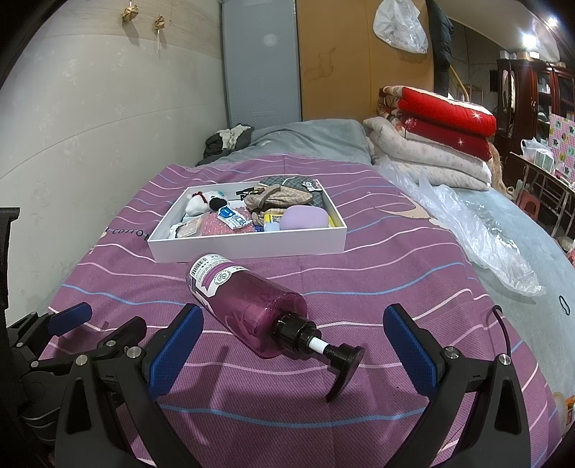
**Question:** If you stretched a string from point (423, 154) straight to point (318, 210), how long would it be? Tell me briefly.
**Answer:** They're about 65.7 cm apart.

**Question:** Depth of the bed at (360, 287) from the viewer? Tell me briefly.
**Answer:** Roughly 22.1 cm from the viewpoint.

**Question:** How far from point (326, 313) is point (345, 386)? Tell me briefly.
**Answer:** Roughly 7.6 cm.

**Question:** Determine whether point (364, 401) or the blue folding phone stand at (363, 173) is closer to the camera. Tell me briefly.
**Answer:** The camera can't see the blue folding phone stand from here.

